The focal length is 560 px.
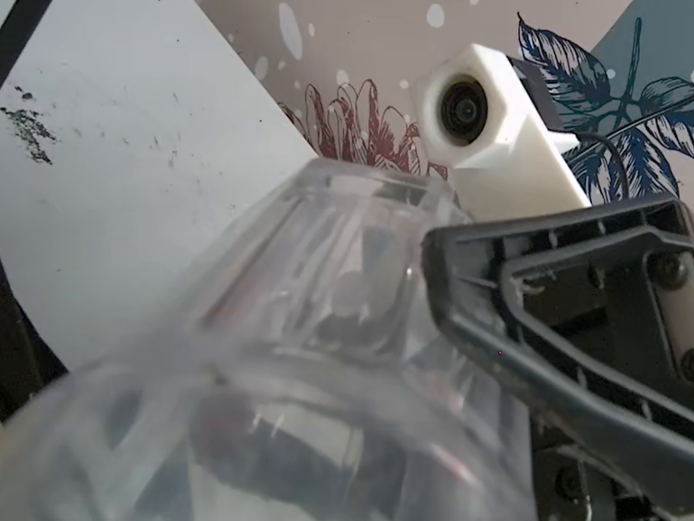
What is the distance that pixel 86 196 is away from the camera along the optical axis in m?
0.451

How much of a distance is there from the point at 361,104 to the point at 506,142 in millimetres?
560

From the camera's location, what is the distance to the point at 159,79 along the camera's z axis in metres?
0.584

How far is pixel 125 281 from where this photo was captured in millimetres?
426

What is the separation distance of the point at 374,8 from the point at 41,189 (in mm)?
399

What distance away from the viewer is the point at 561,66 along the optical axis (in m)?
0.564

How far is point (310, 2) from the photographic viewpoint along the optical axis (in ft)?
2.340

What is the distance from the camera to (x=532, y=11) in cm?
56.7

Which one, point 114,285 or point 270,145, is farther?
point 270,145

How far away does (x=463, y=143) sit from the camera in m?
0.183

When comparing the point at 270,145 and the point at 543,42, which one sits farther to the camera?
the point at 270,145

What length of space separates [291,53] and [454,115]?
0.603 metres

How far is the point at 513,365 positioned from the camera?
0.078 meters

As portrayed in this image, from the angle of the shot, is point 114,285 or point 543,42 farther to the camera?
point 543,42

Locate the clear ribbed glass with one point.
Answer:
(272, 469)

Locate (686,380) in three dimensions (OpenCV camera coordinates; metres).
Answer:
(0.070, 0.024, 0.105)

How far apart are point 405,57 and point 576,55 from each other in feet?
0.668

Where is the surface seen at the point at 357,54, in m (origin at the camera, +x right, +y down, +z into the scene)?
(0.016, -0.235, 0.696)
